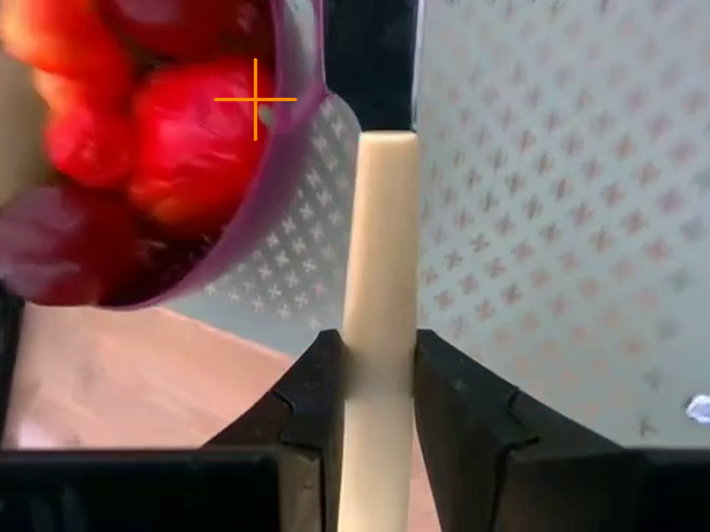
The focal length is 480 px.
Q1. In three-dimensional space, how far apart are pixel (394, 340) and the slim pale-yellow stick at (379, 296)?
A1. 0.4 inches

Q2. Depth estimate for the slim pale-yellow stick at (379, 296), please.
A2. 4.0 inches

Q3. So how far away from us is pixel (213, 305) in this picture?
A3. 9.6 inches

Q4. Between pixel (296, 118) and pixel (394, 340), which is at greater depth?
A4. pixel (296, 118)

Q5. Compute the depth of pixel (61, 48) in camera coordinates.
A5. 5.7 inches

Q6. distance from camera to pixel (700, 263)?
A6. 6.0 inches

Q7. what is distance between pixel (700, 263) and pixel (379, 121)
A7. 4.7 inches

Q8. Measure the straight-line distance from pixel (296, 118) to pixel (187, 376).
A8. 14.8 inches

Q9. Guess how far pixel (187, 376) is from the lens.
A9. 17.9 inches

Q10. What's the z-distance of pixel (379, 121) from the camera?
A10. 3.9 inches

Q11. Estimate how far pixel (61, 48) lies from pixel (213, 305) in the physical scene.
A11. 5.3 inches

